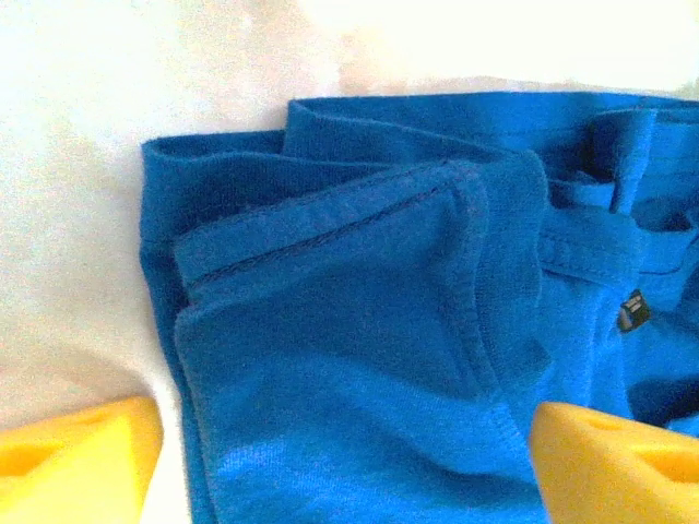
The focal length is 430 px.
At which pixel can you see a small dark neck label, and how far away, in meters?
(632, 309), 0.140 meters

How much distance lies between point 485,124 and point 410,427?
0.084m

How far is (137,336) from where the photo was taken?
90 millimetres

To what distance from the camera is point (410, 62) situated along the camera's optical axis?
0.359 ft

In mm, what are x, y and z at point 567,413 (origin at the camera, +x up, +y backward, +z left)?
(-29, -84, -44)

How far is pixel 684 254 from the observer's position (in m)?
0.162

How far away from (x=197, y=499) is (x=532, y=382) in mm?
85

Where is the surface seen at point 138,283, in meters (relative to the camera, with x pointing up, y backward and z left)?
(-0.004, -0.088, 0.042)

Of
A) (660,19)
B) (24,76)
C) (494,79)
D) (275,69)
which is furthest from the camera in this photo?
(660,19)

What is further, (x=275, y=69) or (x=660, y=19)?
(x=660, y=19)

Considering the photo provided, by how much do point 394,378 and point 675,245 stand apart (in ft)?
0.426

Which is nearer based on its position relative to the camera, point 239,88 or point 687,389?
point 239,88

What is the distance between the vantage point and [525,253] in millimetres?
104

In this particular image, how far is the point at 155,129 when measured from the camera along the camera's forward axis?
85 mm

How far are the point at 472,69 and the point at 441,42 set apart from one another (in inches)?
0.50

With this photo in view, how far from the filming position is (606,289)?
11.7 cm

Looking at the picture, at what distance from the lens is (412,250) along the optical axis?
96mm

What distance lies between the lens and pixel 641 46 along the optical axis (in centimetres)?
15.3
